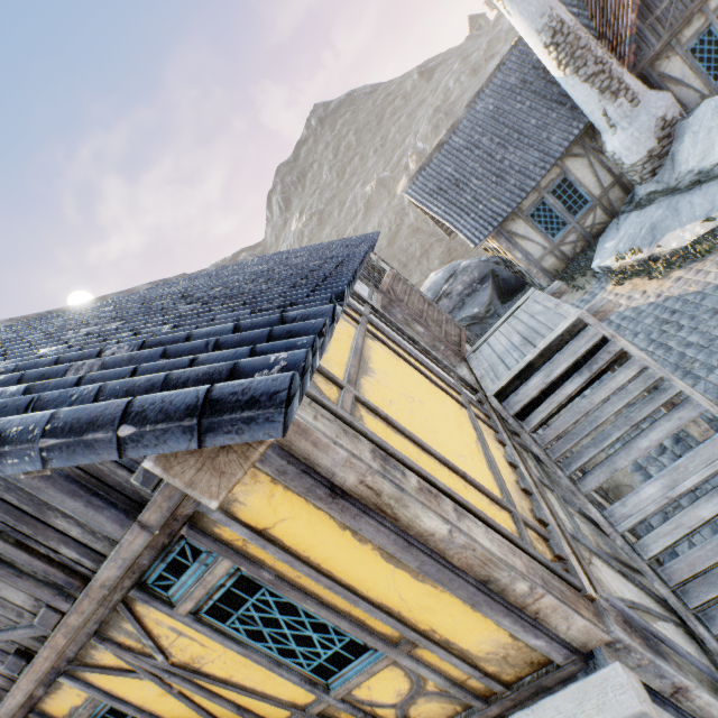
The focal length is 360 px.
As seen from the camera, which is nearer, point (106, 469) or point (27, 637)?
point (106, 469)

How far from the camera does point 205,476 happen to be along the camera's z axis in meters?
1.03

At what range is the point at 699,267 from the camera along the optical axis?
7.80 meters

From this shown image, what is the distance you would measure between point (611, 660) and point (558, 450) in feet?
8.42

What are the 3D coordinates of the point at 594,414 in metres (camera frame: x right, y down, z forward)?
(3.02, 0.71, 4.61)

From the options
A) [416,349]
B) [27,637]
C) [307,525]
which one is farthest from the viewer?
[416,349]

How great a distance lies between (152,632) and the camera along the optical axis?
9.12 feet

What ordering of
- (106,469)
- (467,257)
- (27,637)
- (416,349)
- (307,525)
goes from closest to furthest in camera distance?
(106,469) < (307,525) < (27,637) < (416,349) < (467,257)

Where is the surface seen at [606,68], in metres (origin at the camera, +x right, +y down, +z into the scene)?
(6.34, -7.43, 9.20)

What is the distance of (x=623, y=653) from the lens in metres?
2.60

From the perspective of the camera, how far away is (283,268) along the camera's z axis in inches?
179

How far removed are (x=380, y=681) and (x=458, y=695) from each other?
59 cm

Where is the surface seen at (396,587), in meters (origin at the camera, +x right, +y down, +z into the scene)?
(0.25, 1.54, 2.42)

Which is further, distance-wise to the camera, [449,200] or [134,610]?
[449,200]

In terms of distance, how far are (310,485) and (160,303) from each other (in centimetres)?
246

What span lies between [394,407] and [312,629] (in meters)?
1.76

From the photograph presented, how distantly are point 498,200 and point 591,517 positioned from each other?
1010 centimetres

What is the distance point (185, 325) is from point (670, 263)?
10619mm

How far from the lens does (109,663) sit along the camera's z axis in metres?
2.97

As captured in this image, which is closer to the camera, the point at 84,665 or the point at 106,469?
the point at 106,469

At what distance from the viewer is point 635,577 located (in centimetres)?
385

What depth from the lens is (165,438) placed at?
962 millimetres

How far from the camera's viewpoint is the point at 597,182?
11219mm
